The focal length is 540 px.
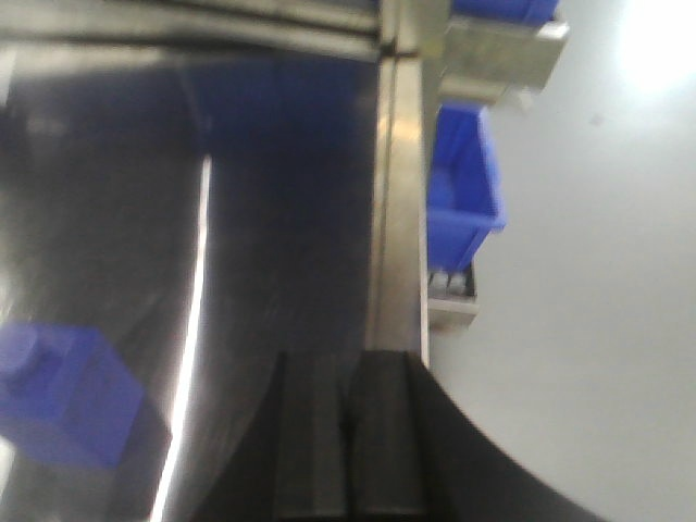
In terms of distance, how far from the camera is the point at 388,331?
0.330 metres

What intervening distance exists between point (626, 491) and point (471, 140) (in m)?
0.769

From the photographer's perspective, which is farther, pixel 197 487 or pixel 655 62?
pixel 655 62

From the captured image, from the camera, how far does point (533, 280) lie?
131.9 centimetres

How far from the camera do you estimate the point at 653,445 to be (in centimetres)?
112.9

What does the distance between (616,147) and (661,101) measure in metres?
0.341

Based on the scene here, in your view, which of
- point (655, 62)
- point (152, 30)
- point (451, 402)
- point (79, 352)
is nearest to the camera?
point (451, 402)

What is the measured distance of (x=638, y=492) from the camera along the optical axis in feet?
3.614

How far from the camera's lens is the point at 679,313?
124.9 centimetres

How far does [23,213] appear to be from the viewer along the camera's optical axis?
0.390m

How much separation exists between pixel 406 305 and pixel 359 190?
0.355 feet

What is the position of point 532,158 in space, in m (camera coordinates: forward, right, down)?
(1.626, 0.552, -0.253)

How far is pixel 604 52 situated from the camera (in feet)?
6.734

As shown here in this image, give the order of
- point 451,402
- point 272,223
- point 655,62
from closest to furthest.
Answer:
point 451,402, point 272,223, point 655,62

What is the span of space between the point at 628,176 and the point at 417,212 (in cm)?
140.1

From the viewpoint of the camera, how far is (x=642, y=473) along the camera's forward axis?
43.35 inches

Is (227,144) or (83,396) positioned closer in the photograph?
(83,396)

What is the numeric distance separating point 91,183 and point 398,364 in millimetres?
374

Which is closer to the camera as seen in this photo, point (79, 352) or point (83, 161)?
point (79, 352)

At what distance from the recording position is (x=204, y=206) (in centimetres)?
40.1

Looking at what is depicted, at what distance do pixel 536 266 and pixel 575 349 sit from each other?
0.225 metres

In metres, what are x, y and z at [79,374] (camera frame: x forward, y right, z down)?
(0.252, -0.124, 0.062)

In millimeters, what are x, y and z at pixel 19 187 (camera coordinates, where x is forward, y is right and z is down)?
(407, -247, -41)
